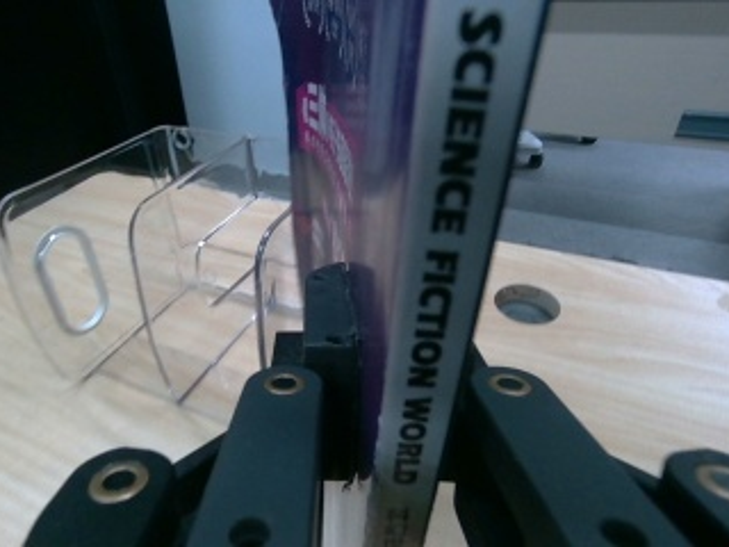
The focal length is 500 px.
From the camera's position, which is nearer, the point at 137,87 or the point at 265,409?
the point at 265,409

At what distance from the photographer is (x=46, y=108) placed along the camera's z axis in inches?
55.73

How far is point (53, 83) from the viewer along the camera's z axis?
4.631 ft

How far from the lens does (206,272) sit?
0.443 metres

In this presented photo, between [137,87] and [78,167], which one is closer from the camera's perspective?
[78,167]

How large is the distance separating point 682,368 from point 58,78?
1.697 meters

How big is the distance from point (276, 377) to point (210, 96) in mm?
1862

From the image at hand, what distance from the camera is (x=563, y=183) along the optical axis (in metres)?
1.853

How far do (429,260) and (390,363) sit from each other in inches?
0.54

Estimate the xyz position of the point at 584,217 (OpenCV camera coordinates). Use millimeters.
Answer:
(709, -181, 1668)

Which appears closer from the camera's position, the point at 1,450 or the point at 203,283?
the point at 1,450

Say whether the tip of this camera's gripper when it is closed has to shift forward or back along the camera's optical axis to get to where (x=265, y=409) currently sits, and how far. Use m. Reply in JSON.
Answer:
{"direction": "back", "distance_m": 0.047}

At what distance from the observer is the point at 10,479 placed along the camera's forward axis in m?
0.279

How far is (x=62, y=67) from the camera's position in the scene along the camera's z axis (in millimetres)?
1424

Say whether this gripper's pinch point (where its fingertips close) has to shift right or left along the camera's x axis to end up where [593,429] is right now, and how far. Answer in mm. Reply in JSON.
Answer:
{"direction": "right", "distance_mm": 137}

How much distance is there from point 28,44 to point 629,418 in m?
1.674

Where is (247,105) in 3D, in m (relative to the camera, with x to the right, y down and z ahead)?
(-0.415, -0.591, 1.716)

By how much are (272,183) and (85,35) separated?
4.836 feet

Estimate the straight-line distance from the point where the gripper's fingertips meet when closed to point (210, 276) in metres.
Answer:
0.352

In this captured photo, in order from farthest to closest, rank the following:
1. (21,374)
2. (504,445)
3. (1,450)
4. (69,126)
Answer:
(69,126), (21,374), (1,450), (504,445)

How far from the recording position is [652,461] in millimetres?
290

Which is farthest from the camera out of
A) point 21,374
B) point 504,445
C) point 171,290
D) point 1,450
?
point 171,290

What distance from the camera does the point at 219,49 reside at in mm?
1614

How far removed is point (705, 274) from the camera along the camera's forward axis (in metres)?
1.411

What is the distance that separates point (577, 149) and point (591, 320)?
75.16 inches

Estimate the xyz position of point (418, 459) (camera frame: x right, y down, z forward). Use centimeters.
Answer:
(0.7, 2.4, 6.5)

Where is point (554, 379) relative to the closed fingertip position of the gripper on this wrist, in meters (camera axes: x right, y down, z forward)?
(0.126, 0.064, 0.226)
